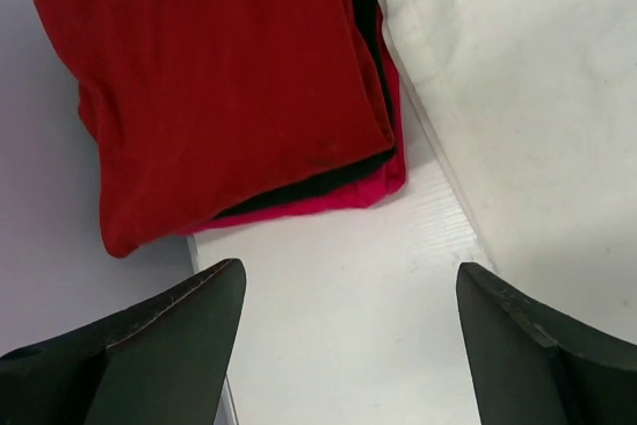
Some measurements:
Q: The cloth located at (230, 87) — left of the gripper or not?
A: yes
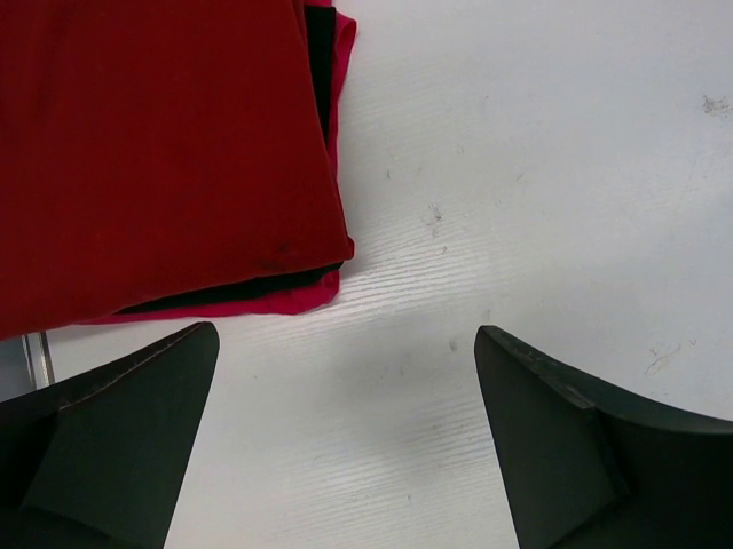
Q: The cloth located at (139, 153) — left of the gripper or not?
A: yes
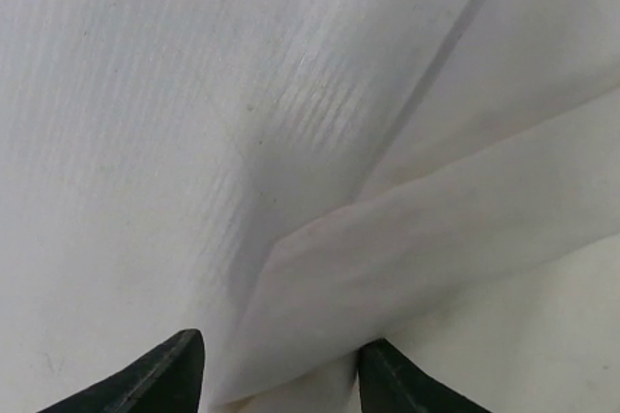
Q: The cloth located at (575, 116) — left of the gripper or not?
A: no
